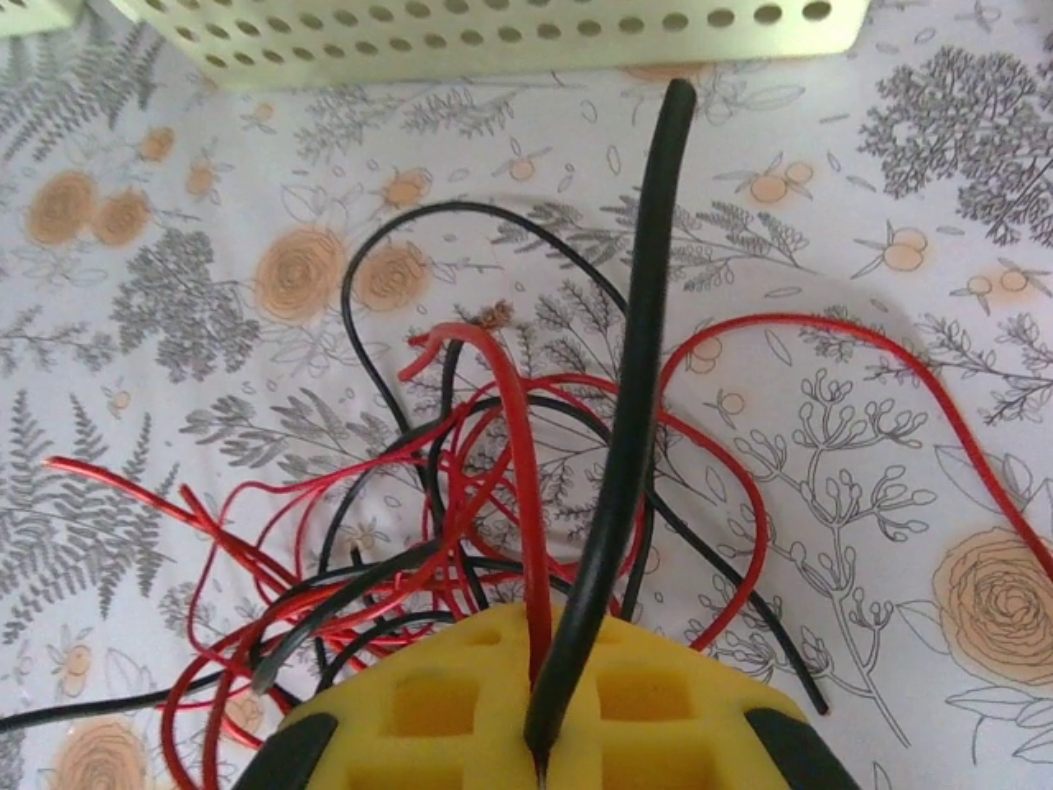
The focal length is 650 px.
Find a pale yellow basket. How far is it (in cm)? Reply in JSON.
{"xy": [247, 41], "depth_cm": 25.6}
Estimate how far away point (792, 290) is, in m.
0.204
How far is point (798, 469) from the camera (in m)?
0.189
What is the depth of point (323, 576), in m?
0.212
